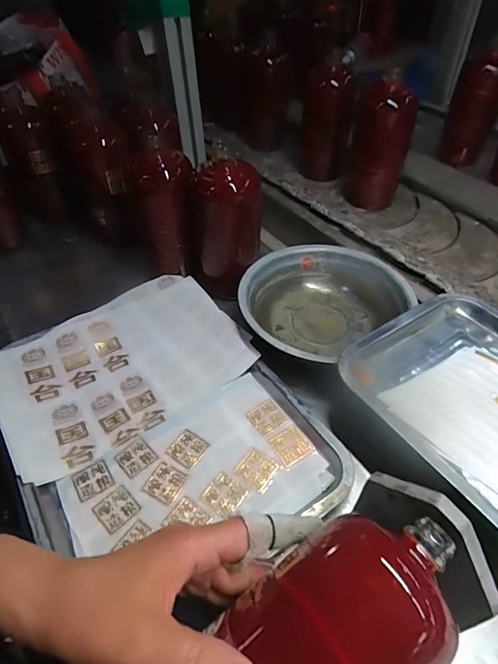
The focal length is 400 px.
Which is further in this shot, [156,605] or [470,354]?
[470,354]

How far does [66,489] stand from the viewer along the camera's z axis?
0.367 metres

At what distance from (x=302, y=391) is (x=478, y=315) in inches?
8.46

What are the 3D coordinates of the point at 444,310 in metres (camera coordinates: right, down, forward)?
(0.221, -0.025, 0.454)

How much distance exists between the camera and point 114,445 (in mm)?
396

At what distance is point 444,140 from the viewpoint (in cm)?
77.8

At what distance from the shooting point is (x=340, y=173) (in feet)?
2.471

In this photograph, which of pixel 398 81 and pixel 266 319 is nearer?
pixel 266 319

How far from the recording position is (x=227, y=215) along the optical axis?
52.8 cm

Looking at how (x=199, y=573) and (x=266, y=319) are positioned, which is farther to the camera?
(x=266, y=319)

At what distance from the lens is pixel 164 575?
21.1cm

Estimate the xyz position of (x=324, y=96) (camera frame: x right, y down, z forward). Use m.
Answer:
(0.132, -0.413, 0.701)

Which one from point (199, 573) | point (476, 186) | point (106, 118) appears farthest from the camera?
point (476, 186)

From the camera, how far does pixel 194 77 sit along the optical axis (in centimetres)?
68.3

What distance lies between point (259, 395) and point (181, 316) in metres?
0.151

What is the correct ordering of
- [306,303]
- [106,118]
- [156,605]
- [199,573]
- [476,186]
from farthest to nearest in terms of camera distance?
1. [476,186]
2. [106,118]
3. [306,303]
4. [199,573]
5. [156,605]

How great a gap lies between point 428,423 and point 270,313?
0.769ft

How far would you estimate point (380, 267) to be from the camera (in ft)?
1.682

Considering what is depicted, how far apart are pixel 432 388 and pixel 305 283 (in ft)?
0.775

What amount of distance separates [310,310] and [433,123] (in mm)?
686

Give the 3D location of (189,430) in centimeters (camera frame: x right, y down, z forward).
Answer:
(-6.0, 10.0, 40.7)

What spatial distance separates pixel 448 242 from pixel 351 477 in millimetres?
421

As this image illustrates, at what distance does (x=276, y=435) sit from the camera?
403 mm
